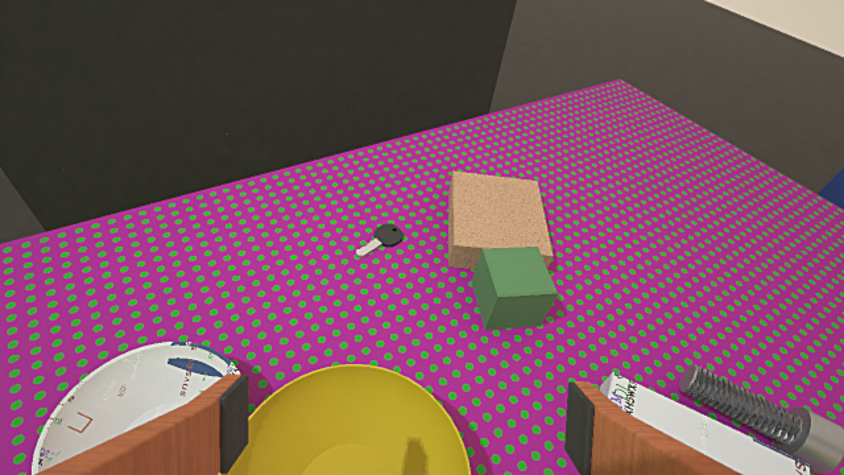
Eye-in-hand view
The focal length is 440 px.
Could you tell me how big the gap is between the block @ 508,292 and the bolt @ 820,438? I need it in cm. 9.3 cm
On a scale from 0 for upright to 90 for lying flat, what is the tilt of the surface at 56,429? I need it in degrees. 36°
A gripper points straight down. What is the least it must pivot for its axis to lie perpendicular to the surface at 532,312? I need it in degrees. 90°
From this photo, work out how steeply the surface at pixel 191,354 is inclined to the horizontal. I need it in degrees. 53°
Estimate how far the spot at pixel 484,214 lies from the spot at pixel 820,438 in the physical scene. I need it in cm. 24.0 cm
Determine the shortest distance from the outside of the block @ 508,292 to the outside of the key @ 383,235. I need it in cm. 6.6 cm
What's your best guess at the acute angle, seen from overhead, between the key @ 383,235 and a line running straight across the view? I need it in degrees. 46°
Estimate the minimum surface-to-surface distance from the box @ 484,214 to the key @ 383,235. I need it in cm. 3.7 cm
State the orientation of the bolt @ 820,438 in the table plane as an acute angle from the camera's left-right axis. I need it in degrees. 31°
